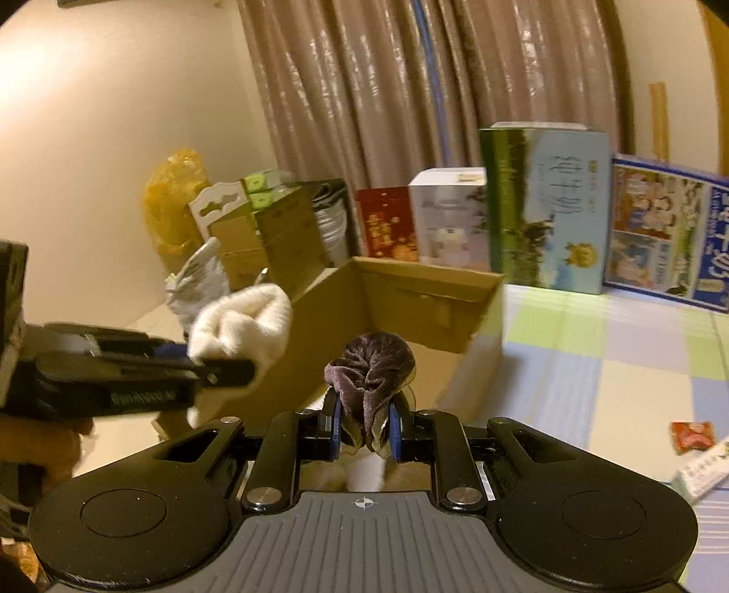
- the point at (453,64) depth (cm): 107.9
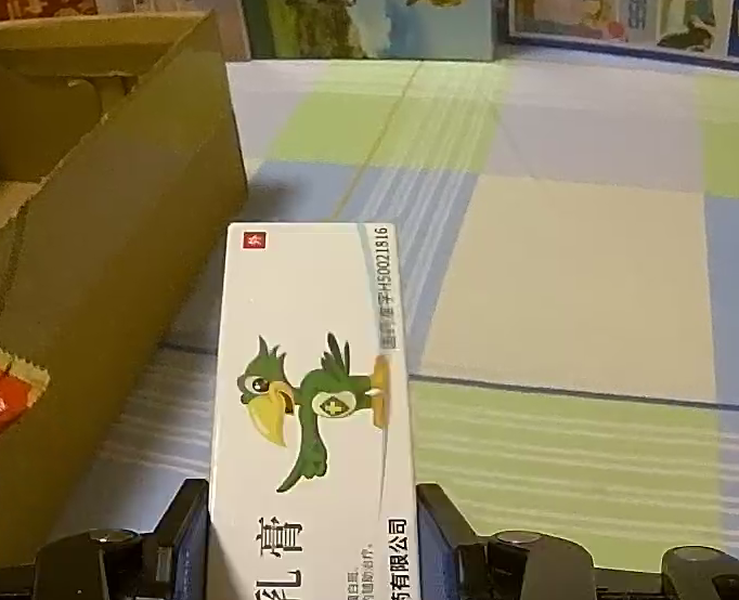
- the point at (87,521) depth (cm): 33.7
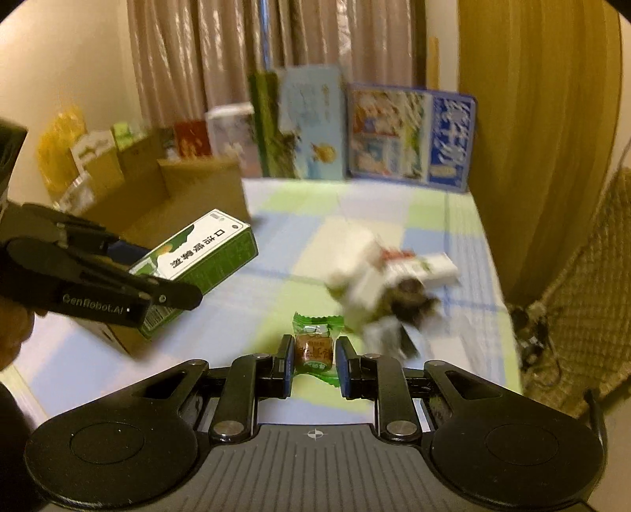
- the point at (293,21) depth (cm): 110.2
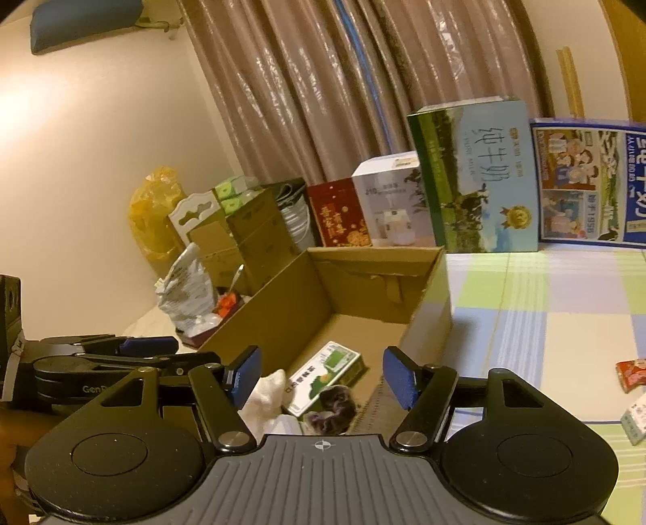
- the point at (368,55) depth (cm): 109.2
